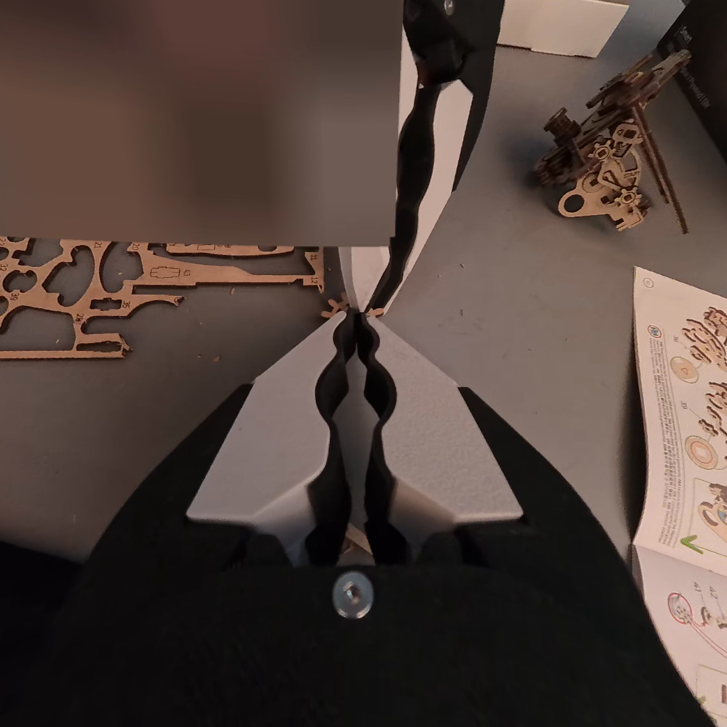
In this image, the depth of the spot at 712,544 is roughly 6.0 inches.
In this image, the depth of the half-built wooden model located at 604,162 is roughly 7.2 inches.
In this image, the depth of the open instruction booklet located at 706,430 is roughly 6.6 inches.
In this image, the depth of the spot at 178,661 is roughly 1.8 inches.
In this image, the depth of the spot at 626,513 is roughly 6.2 inches.
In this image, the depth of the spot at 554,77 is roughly 10.3 inches.
